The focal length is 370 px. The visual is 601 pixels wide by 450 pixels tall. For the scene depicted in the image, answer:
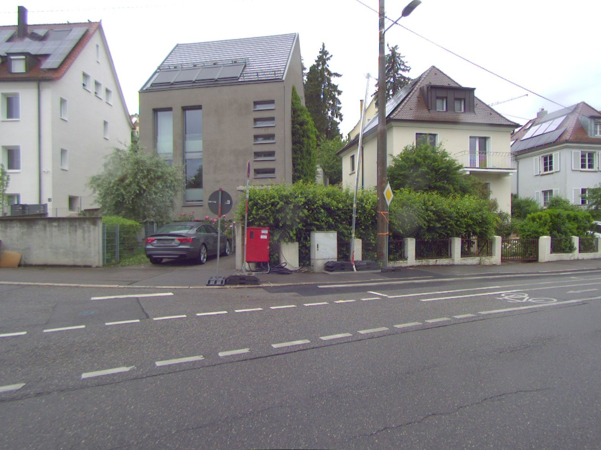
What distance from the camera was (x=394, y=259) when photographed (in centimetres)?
1326

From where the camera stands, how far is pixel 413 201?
13.6m

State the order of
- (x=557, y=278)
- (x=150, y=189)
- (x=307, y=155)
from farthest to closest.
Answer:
(x=307, y=155) > (x=150, y=189) > (x=557, y=278)

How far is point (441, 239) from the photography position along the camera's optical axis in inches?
607

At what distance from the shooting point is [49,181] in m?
21.6

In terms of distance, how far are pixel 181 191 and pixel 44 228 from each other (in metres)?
8.13

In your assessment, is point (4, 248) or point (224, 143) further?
point (224, 143)

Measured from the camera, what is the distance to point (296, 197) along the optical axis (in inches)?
450

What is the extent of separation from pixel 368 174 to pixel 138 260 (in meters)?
18.8

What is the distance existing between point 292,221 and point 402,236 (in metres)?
4.63

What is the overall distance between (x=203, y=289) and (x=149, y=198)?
324 inches

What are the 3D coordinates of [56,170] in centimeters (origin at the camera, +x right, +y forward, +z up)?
(-1482, 2218, 317)

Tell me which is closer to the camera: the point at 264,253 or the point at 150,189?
the point at 264,253

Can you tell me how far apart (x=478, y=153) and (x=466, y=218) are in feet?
36.7

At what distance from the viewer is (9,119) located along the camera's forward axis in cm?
2154

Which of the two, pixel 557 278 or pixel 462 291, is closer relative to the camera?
pixel 462 291

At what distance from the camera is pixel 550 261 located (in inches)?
648

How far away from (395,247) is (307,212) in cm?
408

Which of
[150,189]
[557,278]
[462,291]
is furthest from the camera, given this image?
[150,189]

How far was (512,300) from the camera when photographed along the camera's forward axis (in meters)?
7.68

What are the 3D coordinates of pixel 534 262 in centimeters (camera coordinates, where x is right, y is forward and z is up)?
(992, 1585, -153)

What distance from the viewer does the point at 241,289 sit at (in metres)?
8.35

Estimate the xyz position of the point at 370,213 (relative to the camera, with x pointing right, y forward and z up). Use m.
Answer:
(2.42, 12.85, 0.38)
